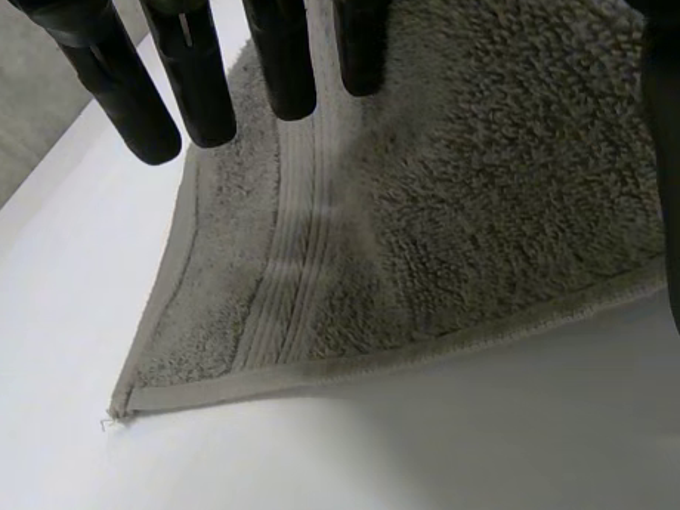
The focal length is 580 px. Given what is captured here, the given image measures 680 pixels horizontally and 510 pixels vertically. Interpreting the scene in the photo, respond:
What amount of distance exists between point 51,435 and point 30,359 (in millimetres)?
78

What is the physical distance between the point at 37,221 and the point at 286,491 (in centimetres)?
40.8

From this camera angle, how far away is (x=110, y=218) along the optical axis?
1.209 feet

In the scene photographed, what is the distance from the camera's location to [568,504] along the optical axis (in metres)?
0.12

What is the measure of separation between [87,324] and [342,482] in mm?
192

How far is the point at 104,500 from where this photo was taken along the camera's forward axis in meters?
0.20

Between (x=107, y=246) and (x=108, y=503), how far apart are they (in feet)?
0.59

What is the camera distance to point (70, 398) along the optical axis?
10.09 inches

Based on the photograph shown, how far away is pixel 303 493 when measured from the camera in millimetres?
153

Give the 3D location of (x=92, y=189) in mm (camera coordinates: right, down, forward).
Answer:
(-178, -47, 431)

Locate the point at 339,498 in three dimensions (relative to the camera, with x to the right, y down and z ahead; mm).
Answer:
(0, 63, 146)

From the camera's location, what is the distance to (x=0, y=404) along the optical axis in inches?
11.79

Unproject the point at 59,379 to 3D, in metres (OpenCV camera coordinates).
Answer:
(-0.130, 0.058, 0.274)

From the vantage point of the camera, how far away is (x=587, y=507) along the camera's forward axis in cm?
11.7

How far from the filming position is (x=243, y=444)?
0.17m

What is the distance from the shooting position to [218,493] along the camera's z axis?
16.9 centimetres

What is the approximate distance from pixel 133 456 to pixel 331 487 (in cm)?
8.9
